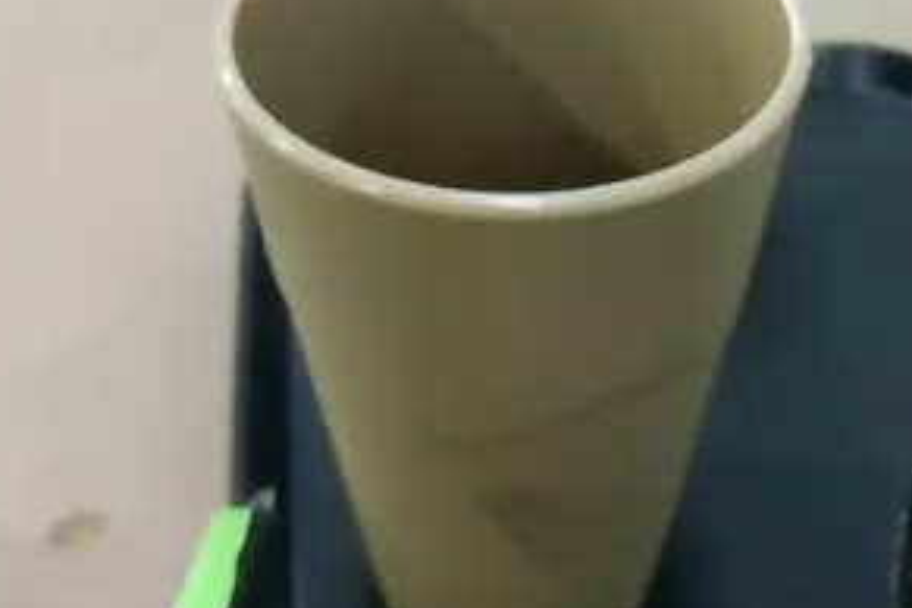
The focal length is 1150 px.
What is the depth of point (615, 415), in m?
0.166
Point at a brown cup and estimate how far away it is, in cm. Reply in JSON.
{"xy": [512, 283], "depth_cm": 13.9}
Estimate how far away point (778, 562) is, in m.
0.265
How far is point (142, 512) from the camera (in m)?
0.277
